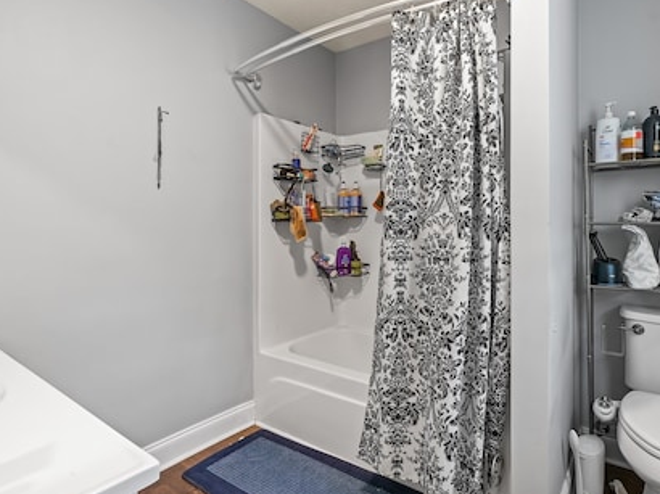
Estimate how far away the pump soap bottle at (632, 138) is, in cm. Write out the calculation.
Endpoints: (631, 111), (631, 160)
True size ≈ 22.6 cm
Size in the image = 160 − 111 = 49 px
Focal length ≈ 400 px
Depth = focal length × true size ÷ size in the image = 400 × 22.6 ÷ 49 = 184.5 cm
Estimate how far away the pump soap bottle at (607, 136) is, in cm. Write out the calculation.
Endpoints: (609, 102), (606, 163)
True size ≈ 29.1 cm
Size in the image = √((609 − 606)² + (163 − 102)²) = 61 px
Depth = focal length × true size ÷ size in the image = 400 × 29.1 ÷ 61 = 190.8 cm
